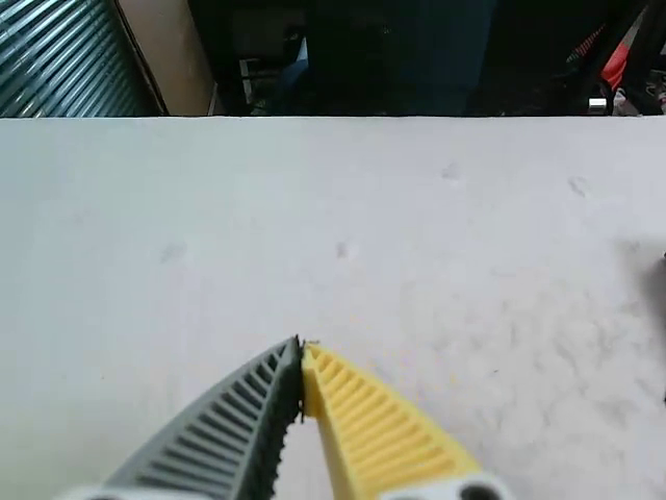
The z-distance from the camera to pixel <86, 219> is 398 mm.
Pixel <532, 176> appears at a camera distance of 424 mm.
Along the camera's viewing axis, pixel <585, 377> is 284 mm out.
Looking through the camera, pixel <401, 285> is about 337 mm away.
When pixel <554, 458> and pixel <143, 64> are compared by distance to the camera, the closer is pixel <554, 458>.
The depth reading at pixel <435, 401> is 274 mm.
